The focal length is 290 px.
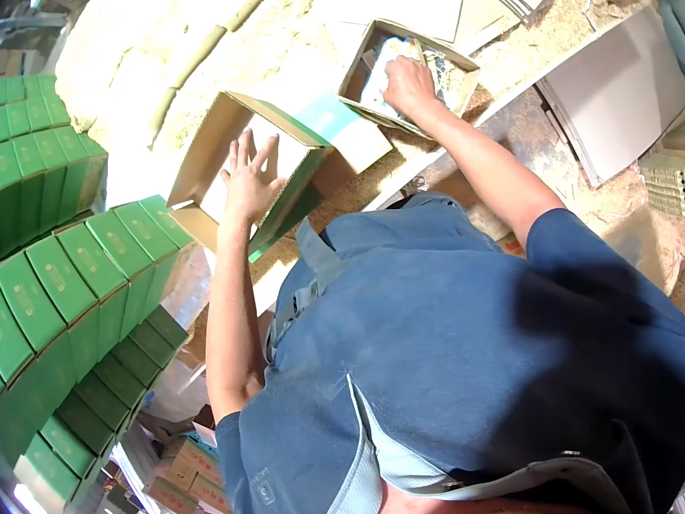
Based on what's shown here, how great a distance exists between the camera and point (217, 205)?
517 mm

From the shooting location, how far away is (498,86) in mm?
499

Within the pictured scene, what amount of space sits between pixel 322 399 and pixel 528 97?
1.45 meters

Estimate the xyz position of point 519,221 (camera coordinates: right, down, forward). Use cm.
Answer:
(22.3, -4.6, 32.2)

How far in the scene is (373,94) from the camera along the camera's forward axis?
505 mm

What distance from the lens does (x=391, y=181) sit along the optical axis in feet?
2.21

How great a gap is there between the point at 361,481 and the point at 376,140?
556 mm

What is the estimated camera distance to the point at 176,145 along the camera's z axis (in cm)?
61.4

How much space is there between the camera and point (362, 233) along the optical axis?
0.31 m

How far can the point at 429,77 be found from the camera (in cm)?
41.3

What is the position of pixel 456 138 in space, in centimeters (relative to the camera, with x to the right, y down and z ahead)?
(15.9, -17.1, 37.3)

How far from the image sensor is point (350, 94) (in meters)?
0.51

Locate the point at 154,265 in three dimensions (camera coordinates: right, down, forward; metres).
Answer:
(-0.411, 0.018, 0.543)

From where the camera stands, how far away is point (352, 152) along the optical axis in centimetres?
57.2

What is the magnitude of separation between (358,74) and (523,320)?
530mm
